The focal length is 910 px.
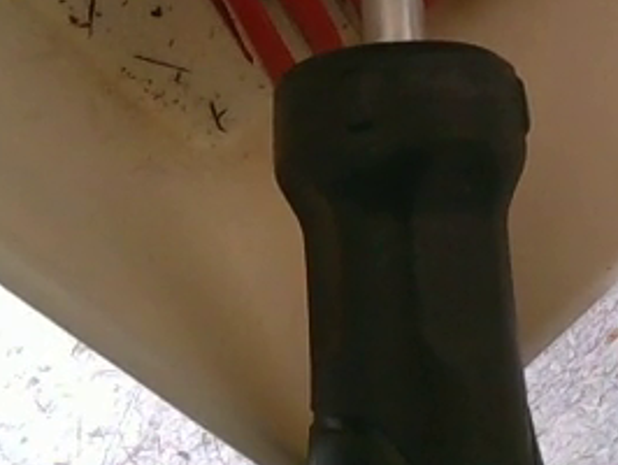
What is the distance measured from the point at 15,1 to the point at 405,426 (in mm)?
81

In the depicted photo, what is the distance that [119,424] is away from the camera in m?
0.17

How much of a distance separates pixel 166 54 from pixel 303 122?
59 millimetres

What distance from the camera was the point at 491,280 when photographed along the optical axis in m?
0.08

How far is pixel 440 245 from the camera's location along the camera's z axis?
0.267 ft

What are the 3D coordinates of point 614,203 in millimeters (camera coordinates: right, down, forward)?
(34, -3, 98)

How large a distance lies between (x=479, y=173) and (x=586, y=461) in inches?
6.33

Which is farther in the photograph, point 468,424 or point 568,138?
point 568,138

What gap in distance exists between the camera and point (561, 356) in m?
0.20

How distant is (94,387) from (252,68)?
0.06 metres

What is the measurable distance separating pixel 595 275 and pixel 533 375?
4.36 inches

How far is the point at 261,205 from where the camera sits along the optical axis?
0.446 feet

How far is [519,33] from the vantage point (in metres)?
0.12

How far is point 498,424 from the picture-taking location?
0.261 ft

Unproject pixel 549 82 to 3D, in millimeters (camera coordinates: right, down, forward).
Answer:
(30, -19, 112)

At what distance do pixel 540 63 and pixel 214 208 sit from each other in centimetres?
5.1

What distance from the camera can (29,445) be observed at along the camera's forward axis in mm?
166

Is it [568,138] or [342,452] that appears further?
[568,138]

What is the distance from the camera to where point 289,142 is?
0.09 meters

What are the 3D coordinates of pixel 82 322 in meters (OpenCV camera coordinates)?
(-0.019, 0.008, 0.082)
